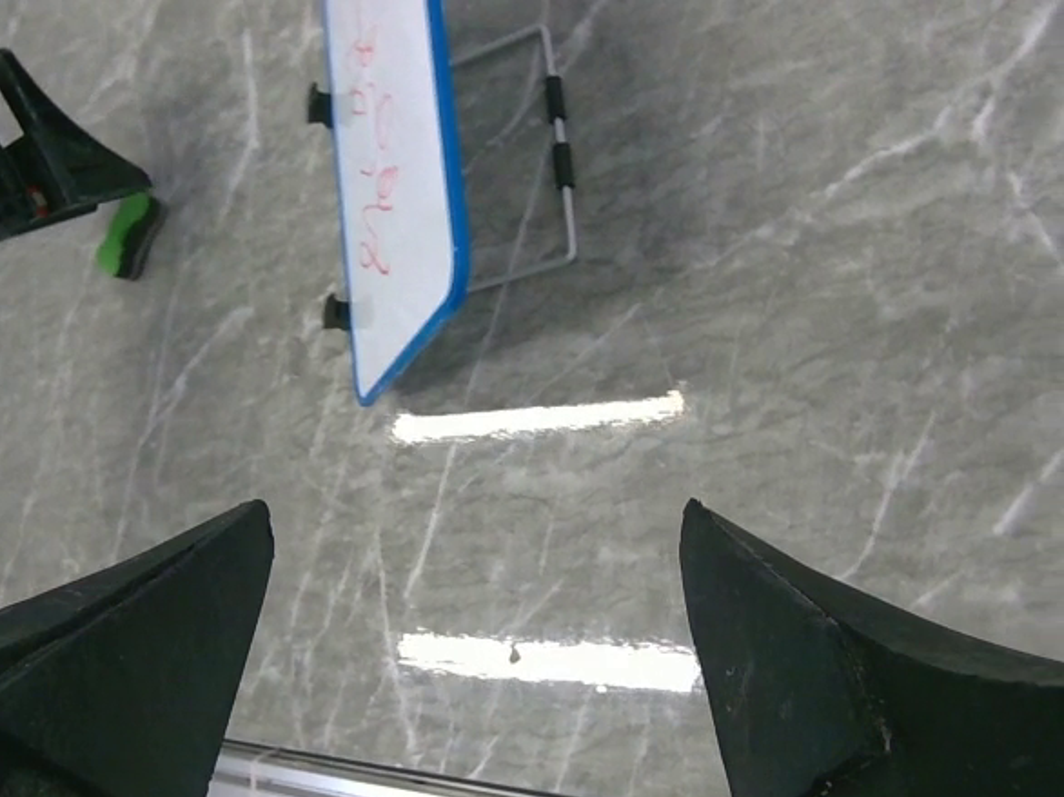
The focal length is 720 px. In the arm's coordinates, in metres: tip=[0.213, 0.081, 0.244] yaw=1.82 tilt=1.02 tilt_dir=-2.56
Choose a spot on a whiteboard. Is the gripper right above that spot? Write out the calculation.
Whiteboard: pixel (396, 135)
Spot straight below the gripper: (720, 494)
Offset right in the image ≈ -0.117 m
Offset up in the image ≈ 0.165 m
Image right, in the arm's axes = (cos(yaw), sin(yaw)) = (cos(1.82), sin(1.82)) = (-0.247, 0.969)
Image up, in the arm's axes = (-sin(yaw), cos(yaw)) = (-0.969, -0.247)
Move = offset right × image right + offset up × image up = -0.117 × (-0.247, 0.969) + 0.165 × (-0.969, -0.247) = (-0.131, -0.154) m
Goal = tip + move = (0.213, 0.081) + (-0.131, -0.154) = (0.082, -0.073) m
Distance to move = √((-0.131)² + (-0.154)²) = 0.202 m
Lined up (within 0.02 m)? 0.202 ≥ 0.02, so no
